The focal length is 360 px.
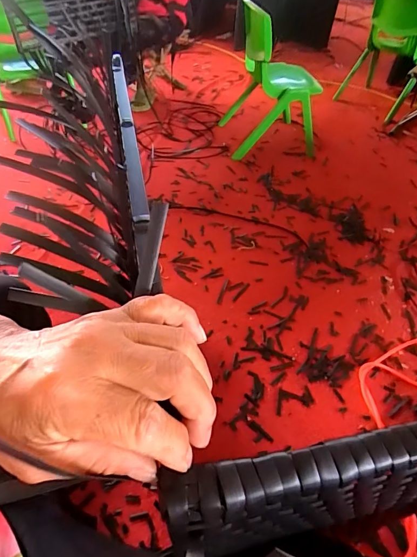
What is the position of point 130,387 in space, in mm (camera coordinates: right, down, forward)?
(-34, 46, 157)

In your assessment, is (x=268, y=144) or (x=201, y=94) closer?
(x=268, y=144)

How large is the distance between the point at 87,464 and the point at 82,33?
1647 millimetres

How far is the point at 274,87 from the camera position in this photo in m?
1.42

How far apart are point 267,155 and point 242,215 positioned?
497mm

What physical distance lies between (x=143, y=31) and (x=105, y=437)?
1848 mm

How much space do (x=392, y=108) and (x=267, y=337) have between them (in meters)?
1.72

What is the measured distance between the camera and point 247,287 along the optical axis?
109.9 cm

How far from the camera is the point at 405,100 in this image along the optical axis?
6.601ft

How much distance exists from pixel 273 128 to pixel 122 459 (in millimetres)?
1908

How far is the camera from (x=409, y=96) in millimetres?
2035

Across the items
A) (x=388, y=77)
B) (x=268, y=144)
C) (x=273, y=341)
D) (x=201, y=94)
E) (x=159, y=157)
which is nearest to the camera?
(x=273, y=341)

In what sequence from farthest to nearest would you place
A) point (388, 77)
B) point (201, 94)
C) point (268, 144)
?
point (388, 77), point (201, 94), point (268, 144)

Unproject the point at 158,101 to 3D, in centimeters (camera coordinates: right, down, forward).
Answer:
(-26.6, -93.5, 187.5)

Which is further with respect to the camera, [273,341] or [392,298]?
[392,298]

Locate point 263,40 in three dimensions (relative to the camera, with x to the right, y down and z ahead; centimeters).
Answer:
(21.1, -90.6, 135.4)

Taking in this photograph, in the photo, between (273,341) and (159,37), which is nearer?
(273,341)

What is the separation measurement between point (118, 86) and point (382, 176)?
1343mm

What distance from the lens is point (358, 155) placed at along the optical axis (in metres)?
1.61

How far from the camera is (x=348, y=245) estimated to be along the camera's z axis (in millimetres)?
1251

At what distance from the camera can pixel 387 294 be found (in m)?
1.11

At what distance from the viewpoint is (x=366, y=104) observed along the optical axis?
2072mm

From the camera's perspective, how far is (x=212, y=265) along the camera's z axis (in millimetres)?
1147
